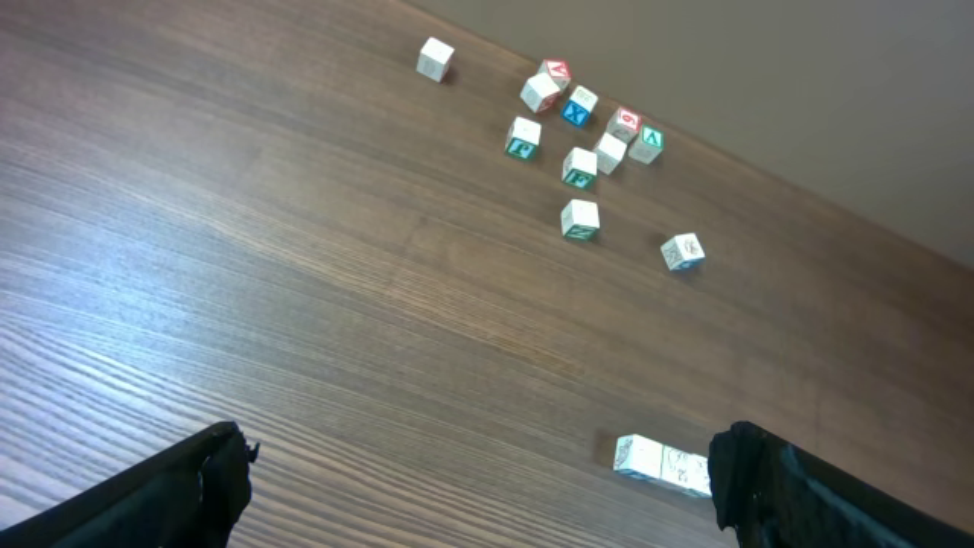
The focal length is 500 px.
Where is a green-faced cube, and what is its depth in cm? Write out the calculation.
Position in the image: (580, 213)
Endpoints: (580, 200), (580, 239)
Apparent span = 239 - 200 = 39 px
Real span ≈ 4.2 cm
Distance from the camera = focal length × real span / apparent span = 500 × 4.2 / 39 = 53.8 cm
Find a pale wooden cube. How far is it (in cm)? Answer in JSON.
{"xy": [681, 250], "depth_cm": 54.6}
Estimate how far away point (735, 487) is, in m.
0.09
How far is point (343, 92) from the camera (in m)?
0.53
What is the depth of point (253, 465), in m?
0.36
